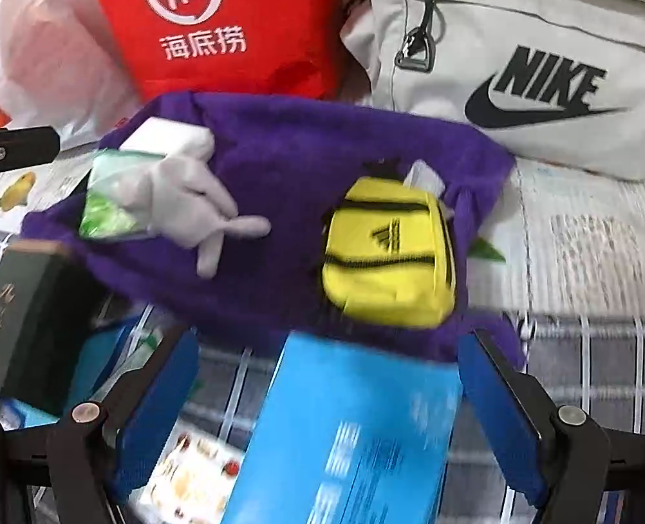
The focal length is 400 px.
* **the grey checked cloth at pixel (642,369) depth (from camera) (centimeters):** 18.6
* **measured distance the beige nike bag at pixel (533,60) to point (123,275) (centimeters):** 34.1
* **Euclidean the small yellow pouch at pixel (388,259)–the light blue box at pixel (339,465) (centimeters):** 11.0
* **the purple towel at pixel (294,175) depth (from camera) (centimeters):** 32.6
